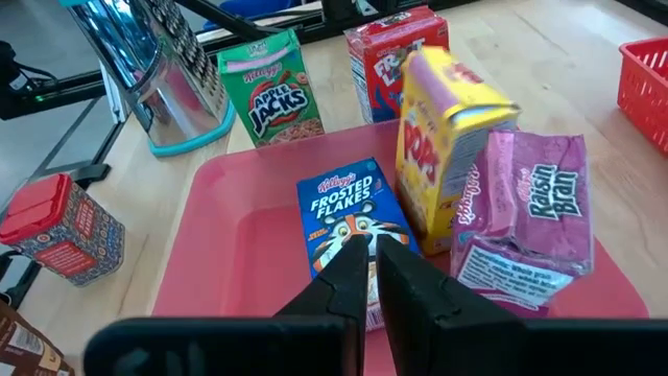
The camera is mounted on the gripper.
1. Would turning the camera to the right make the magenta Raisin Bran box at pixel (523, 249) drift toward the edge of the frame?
no
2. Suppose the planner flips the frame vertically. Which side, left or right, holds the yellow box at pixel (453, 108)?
right
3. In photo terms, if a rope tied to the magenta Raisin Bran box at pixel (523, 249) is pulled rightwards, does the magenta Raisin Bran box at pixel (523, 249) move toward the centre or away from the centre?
away from the centre
